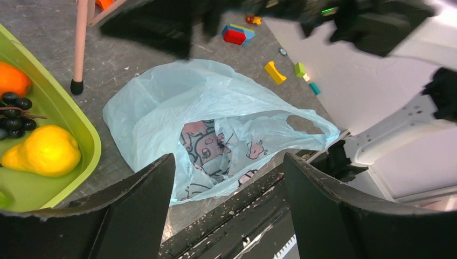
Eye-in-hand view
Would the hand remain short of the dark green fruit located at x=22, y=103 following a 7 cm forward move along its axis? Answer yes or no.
yes
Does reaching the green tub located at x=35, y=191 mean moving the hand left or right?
left
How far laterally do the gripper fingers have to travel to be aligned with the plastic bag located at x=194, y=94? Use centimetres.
left 5.7
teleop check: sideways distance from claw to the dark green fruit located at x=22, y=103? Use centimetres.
left 29.4
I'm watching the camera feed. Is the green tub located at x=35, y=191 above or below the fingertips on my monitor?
below
